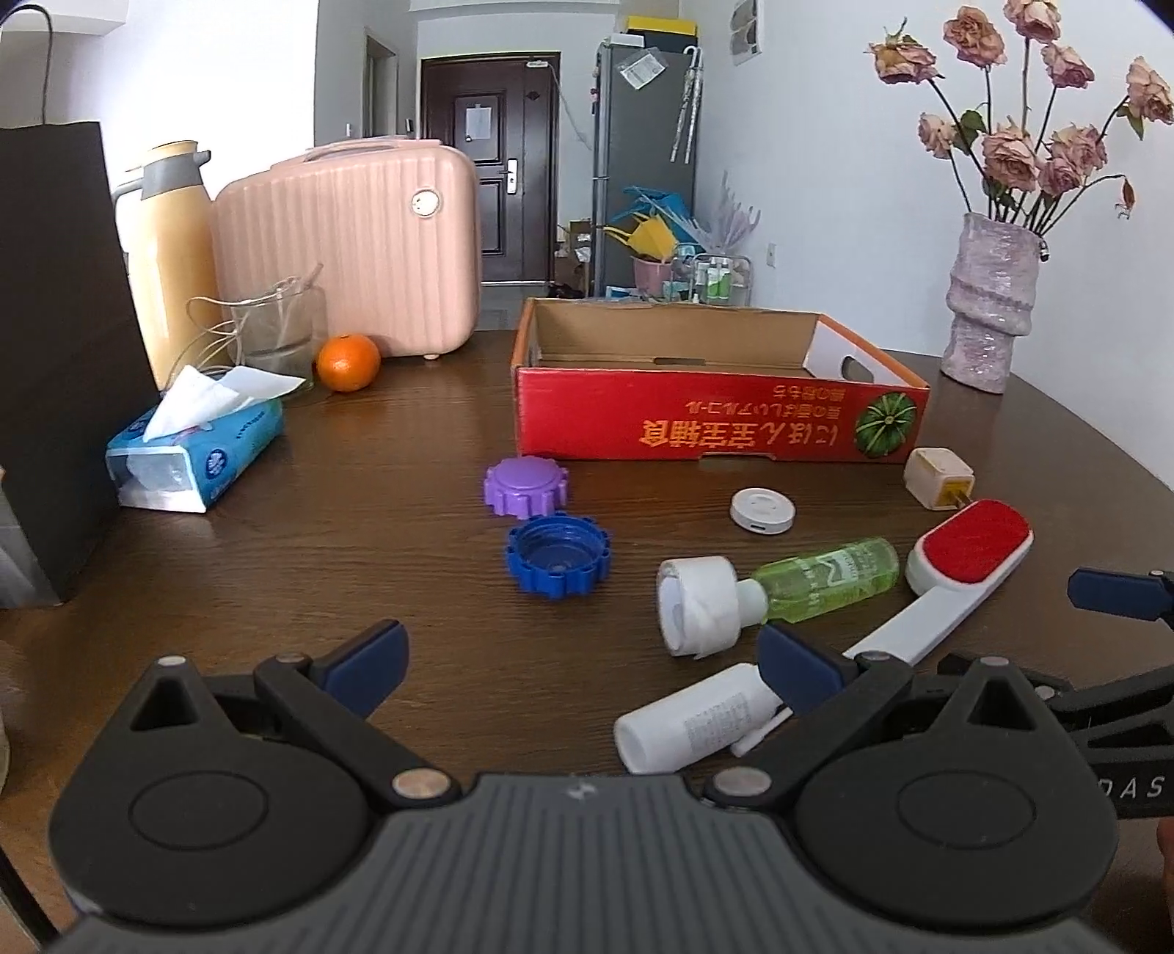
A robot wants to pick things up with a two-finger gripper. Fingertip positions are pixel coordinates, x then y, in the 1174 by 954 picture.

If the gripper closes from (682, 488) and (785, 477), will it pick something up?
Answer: No

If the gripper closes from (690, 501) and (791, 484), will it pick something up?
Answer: No

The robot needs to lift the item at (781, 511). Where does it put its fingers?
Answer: [[715, 505], [807, 528]]

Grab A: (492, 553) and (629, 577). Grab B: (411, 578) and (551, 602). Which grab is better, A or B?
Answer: A

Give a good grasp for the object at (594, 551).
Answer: [[486, 567], [627, 567]]

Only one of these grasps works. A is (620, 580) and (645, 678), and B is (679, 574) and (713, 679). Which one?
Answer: B

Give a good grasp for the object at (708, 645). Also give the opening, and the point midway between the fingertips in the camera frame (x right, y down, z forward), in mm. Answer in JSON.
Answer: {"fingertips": [[632, 633], [754, 612]], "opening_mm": 61, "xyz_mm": [52, 61, 244]}

